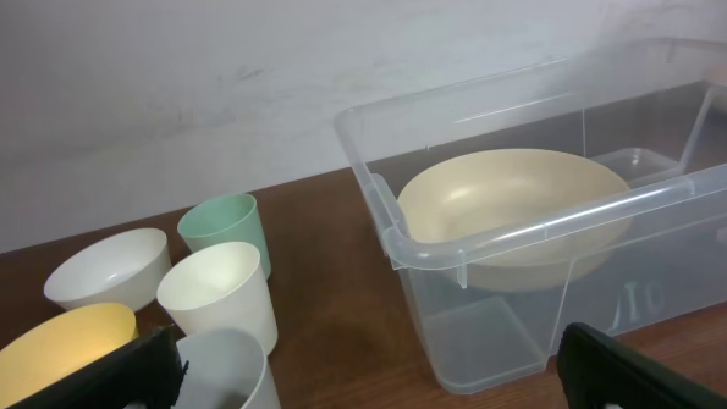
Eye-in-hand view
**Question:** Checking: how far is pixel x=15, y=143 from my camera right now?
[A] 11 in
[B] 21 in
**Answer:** B

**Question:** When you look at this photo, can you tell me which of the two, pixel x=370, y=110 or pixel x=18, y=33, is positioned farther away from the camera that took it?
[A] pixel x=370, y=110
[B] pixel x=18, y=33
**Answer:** B

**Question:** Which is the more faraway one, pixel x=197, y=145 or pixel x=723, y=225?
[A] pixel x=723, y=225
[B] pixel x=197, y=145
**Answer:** B

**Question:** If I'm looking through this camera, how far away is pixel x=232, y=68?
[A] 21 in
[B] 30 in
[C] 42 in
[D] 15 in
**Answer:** A

